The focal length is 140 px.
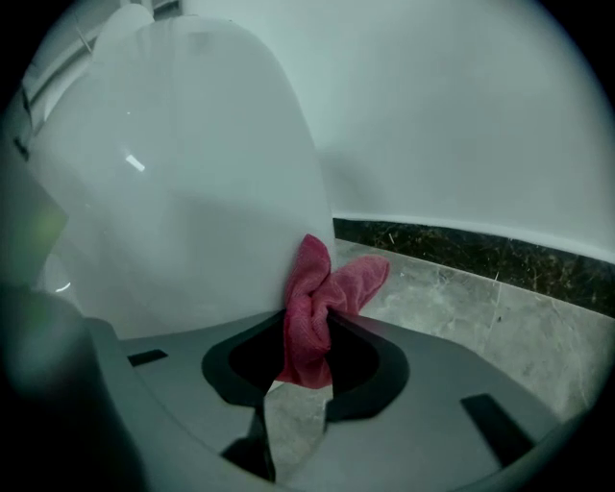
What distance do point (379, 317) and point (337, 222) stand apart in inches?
14.00

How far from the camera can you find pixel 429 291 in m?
0.225

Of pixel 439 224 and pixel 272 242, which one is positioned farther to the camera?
pixel 439 224

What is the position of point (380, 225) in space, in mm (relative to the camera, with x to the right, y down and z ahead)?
(189, -46, 360)

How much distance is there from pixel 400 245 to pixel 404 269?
6.4cm

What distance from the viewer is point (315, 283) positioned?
9.9cm

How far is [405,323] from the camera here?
0.204 metres

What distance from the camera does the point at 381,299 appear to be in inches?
10.62

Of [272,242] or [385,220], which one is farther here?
[385,220]

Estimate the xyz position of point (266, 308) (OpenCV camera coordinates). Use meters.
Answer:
(-0.032, 0.051, 0.103)

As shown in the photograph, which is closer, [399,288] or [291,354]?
[291,354]

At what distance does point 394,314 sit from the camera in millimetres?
229

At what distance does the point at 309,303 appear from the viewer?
0.094 meters

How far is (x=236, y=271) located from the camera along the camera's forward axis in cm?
9.6

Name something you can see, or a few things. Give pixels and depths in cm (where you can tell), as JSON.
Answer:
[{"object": "pink cloth", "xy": [322, 298], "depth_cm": 9.6}, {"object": "dark skirting strip", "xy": [481, 255]}]

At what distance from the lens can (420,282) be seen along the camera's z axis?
0.251 meters

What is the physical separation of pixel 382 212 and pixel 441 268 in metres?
0.190

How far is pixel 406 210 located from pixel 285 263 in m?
0.302
